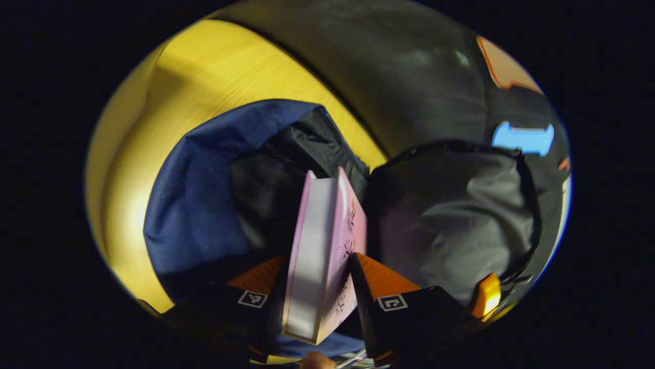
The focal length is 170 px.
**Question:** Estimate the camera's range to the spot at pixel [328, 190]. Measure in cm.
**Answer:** 12 cm.

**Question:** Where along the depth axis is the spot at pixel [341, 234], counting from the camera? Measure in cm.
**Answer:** 10 cm.

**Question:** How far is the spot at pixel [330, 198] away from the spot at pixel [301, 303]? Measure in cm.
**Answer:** 8 cm.

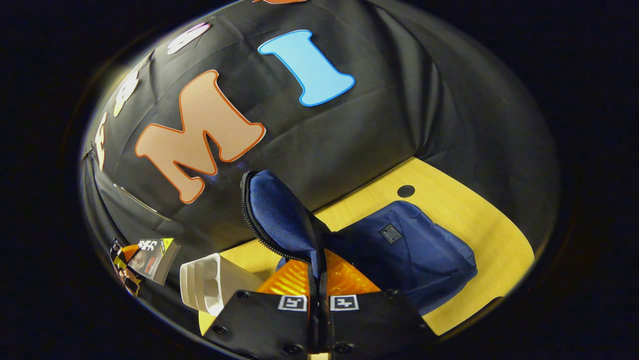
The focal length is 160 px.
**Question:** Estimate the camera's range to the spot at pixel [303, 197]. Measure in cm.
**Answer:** 51 cm.

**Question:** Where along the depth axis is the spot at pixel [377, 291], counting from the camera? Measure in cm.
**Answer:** 7 cm.

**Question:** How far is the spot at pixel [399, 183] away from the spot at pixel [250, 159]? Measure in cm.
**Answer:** 46 cm.

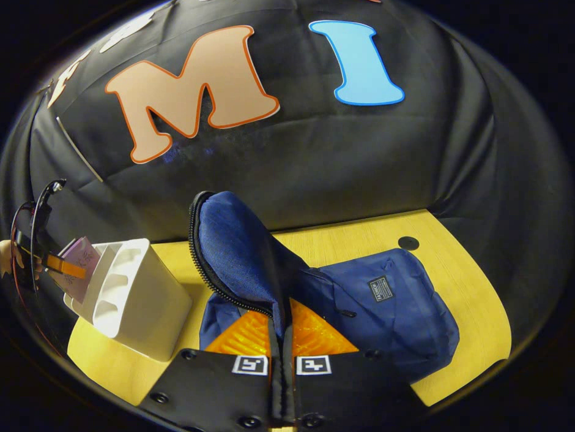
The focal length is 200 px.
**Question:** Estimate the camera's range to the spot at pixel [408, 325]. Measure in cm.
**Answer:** 21 cm.

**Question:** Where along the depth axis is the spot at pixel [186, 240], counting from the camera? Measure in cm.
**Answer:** 60 cm.

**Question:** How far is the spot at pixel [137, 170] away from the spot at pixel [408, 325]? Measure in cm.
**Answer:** 69 cm.

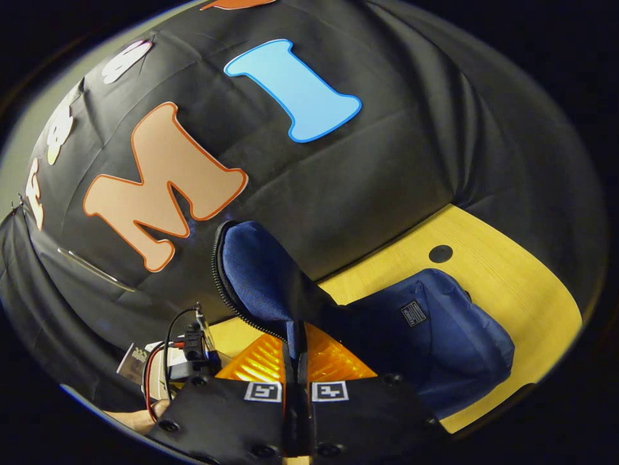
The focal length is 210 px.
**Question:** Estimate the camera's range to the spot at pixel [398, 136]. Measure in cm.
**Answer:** 36 cm.

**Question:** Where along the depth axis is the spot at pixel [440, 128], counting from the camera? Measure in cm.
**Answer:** 36 cm.

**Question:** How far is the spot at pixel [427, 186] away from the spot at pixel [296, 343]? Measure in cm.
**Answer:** 49 cm.

